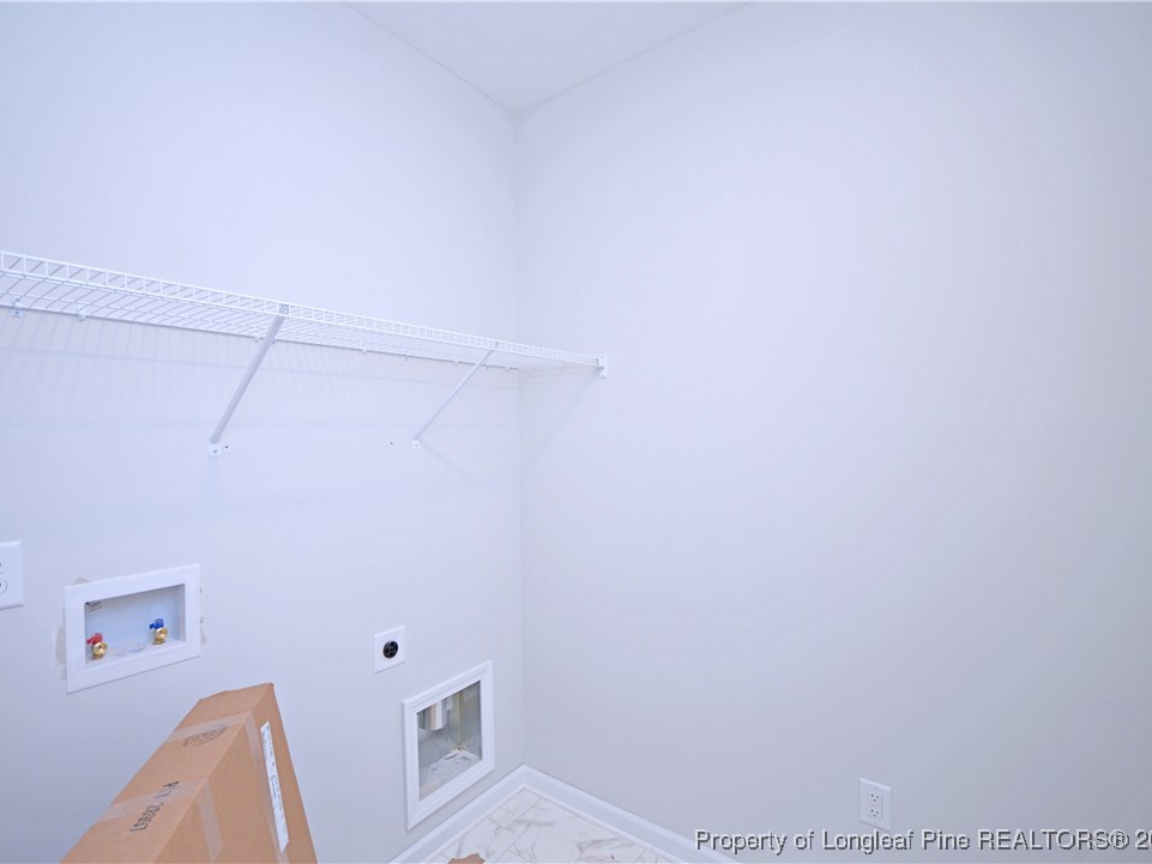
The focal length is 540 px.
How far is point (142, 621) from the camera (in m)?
1.19
